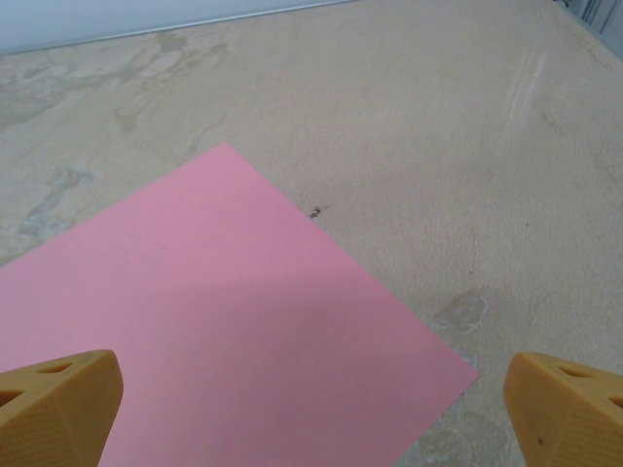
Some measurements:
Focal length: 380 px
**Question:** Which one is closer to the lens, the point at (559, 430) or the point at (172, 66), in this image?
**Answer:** The point at (559, 430)

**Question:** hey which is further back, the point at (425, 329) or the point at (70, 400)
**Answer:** The point at (425, 329)

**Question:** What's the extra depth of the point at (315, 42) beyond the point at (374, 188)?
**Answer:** About 104 mm

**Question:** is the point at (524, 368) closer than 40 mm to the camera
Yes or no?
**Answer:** No

